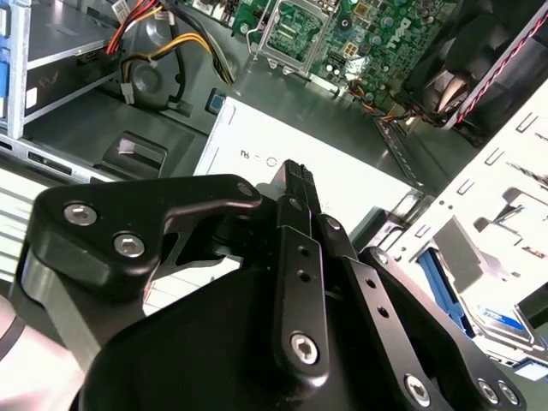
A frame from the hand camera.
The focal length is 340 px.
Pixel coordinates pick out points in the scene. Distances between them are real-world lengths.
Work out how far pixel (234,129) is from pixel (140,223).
~13.2cm.

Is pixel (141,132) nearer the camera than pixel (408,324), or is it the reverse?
Pixel (408,324).

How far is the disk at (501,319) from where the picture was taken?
~33.4cm.

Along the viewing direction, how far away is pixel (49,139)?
~25.0cm.

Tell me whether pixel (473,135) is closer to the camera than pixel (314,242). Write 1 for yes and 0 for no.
0

